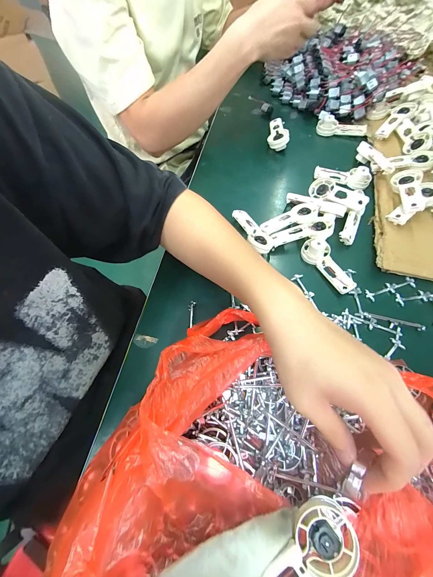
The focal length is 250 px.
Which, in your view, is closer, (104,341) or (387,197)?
(104,341)

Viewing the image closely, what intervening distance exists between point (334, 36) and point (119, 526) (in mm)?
842

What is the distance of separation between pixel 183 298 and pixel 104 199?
15.9 cm

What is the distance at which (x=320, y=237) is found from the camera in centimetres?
36.0

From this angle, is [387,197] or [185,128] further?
[185,128]

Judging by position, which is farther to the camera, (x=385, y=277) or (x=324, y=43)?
(x=324, y=43)

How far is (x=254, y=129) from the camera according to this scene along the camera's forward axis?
1.751 feet

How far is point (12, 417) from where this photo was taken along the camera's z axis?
0.267m

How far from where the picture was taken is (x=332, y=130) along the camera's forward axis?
0.504 m

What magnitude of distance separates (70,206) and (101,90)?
1.159ft

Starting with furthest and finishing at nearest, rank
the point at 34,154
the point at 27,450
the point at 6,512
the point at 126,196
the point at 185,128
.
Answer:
the point at 185,128 → the point at 6,512 → the point at 27,450 → the point at 126,196 → the point at 34,154

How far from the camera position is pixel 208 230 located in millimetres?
281

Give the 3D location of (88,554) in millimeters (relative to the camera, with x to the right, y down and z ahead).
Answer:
(-95, 197, 185)

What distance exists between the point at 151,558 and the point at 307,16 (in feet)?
2.297

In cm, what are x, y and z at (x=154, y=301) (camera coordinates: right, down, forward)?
(-8.6, 1.8, 34.9)

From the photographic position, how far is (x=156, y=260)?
70.6 centimetres

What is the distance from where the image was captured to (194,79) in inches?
16.74

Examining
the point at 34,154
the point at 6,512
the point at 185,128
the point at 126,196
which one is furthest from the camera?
the point at 185,128

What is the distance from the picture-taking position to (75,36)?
400 mm

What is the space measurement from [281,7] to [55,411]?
0.648 meters

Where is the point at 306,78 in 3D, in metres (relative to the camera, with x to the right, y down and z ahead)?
(0.193, -0.451, 0.535)

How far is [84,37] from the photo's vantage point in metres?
0.393

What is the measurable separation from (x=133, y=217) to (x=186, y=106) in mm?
315
